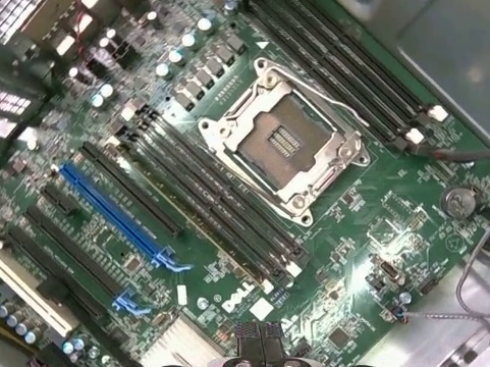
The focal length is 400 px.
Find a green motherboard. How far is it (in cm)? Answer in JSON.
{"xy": [379, 242], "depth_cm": 27.6}
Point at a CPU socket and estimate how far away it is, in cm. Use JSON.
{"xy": [281, 138], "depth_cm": 27.4}
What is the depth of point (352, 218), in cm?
27.6
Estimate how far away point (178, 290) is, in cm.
28.6
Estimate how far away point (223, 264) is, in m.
0.283
